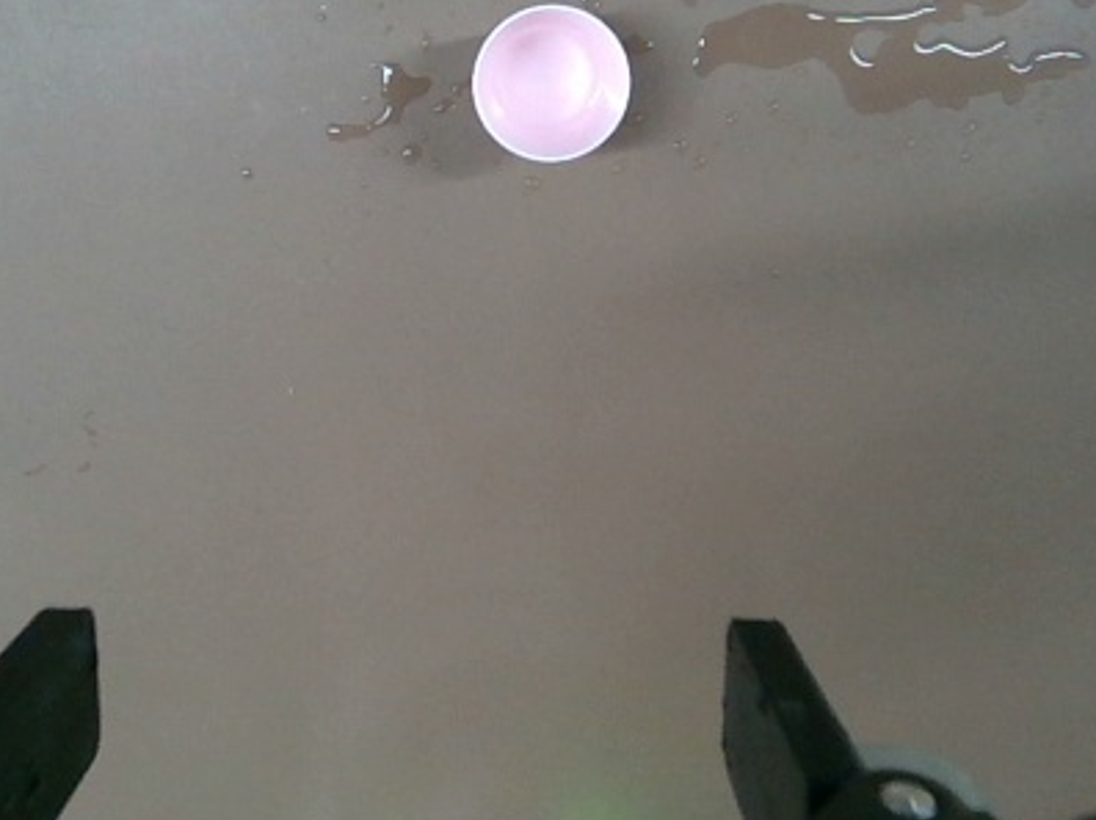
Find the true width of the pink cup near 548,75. 8.3cm
